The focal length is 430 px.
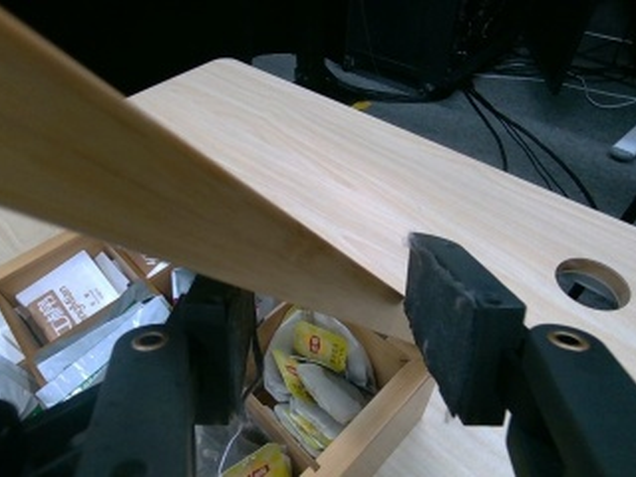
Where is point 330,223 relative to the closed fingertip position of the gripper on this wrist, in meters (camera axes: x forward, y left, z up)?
(0.272, -0.009, 0.020)

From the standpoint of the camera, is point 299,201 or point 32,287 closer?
point 32,287

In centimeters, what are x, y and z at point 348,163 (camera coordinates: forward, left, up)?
(44.4, -3.1, 7.6)

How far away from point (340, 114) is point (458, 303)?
0.466m

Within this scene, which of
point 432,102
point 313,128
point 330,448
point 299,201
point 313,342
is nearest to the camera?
point 330,448

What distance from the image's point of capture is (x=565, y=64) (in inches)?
58.11

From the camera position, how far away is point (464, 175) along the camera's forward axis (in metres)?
0.430

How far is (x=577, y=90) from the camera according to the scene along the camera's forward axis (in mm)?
1781

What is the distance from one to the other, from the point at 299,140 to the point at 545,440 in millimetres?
438

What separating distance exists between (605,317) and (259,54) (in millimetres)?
1728

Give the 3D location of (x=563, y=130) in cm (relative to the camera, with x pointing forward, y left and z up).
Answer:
(158.9, -87.5, 38.8)

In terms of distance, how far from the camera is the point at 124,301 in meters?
0.233

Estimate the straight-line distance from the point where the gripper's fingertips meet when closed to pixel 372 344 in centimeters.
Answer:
13.0

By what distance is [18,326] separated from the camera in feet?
0.777

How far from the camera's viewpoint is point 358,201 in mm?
404

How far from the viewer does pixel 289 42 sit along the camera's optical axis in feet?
5.487

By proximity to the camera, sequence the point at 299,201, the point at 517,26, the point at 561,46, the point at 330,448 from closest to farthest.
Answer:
1. the point at 330,448
2. the point at 299,201
3. the point at 561,46
4. the point at 517,26

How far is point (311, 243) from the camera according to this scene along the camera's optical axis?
72mm

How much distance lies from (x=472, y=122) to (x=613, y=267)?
140.7 centimetres

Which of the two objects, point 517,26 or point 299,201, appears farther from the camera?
point 517,26

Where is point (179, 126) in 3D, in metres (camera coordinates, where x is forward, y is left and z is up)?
(0.504, 0.165, 0.134)

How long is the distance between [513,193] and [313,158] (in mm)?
196

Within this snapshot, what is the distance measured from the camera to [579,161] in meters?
1.462

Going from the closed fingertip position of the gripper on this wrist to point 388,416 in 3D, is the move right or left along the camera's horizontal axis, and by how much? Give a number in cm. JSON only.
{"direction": "right", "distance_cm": 2.9}

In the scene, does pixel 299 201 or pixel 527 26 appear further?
pixel 527 26

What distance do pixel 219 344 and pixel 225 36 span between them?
1571mm

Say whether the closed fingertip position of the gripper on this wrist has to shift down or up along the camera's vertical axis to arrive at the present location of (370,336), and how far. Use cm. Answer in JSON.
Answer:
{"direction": "down", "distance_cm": 4.5}
